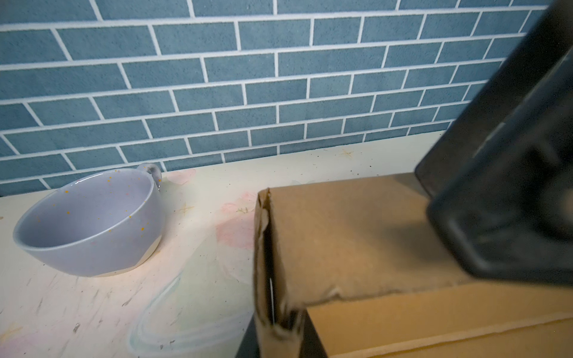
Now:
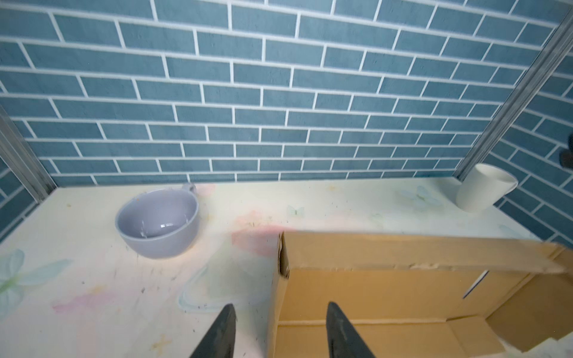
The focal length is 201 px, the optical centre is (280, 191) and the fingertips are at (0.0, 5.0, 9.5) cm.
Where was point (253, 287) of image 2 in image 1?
[248, 303]
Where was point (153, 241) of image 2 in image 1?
[66, 249]
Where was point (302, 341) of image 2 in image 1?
out of view
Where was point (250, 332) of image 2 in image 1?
out of view
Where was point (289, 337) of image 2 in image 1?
out of view
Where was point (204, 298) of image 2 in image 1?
[171, 330]
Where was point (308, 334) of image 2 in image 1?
out of view
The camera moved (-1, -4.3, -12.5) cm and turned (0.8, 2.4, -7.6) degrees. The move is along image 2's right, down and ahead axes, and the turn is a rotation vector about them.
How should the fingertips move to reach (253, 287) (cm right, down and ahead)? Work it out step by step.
Same point in image 1: (248, 303)
Lens distortion: small
Without the rotation = (248, 303) rotated by (-0.8, -2.4, 7.6) degrees = (224, 302)
Parallax in x = 224 − 253 = -29 px
Pixels from centre = 224 − 280 = -56 px
Depth = (focal length × move right − pixels from centre × move ahead) / parallax = (201 × (-1) − (-56) × (-12.5)) / (-29) = (-201 − 700) / (-29) = -901 / (-29) = 31.1 cm
Right of the camera ≈ -4.1 cm
Down from the camera ≈ 13.9 cm
From the fingertips = (right, down, depth) − fingertips = (-4.1, 13.9, 31.1) − (0.0, 5.0, 9.5) = (-4.1, 8.9, 21.6) cm
Between the fingers? no
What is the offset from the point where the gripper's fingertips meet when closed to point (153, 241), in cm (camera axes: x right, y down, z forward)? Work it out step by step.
Same point in image 1: (66, 249)
Lens distortion: small
Without the rotation = (66, 249) rotated by (-0.8, -2.4, 7.6) degrees = (40, 224)
Parallax in x = 40 − 153 = -113 px
Pixels from centre = 40 − 280 = -240 px
Depth = (focal length × move right − pixels from centre × move ahead) / parallax = (201 × (-1) − (-240) × (-12.5)) / (-113) = (-201 − 3000) / (-113) = -3201 / (-113) = 28.3 cm
Right of the camera ≈ -17.7 cm
Down from the camera ≈ 6.6 cm
From the fingertips = (right, down, depth) − fingertips = (-17.7, 6.6, 28.3) − (0.0, 5.0, 9.5) = (-17.7, 1.6, 18.8) cm
Between the fingers? no
